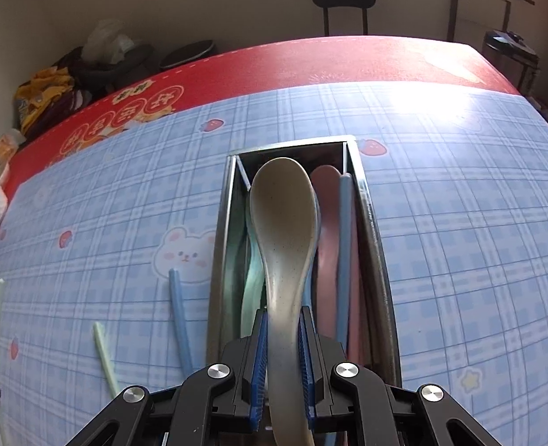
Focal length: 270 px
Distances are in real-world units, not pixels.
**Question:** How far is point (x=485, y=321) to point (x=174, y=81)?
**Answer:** ~538 mm

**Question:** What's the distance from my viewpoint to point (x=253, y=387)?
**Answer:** ~68 mm

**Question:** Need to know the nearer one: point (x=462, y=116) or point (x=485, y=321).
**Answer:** Point (x=485, y=321)

